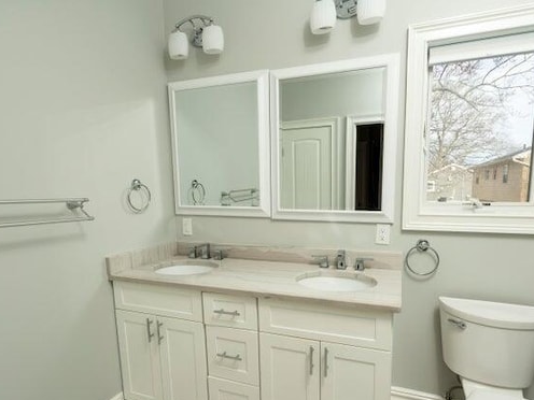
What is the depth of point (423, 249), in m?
1.53
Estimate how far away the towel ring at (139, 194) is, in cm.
172.2
